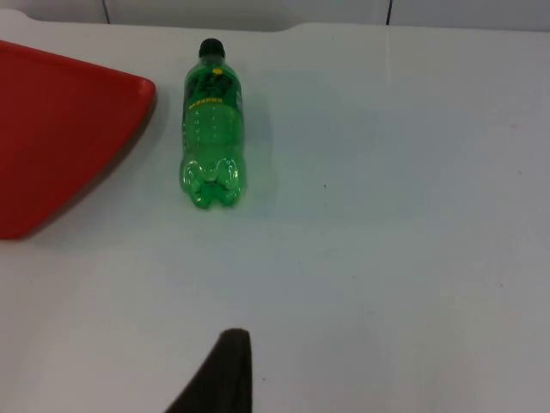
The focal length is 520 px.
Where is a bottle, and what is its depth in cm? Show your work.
Position in the image: (212, 125)
Edges: (182, 123), (242, 123)
Span in pixels = 242 - 182 = 60 px
Physical span ~ 6.0 cm
Depth = focal length * physical span / span in pixels = 520 * 6.0 / 60 = 52.0 cm
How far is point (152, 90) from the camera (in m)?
0.611
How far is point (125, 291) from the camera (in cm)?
45.3
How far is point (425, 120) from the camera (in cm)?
59.8
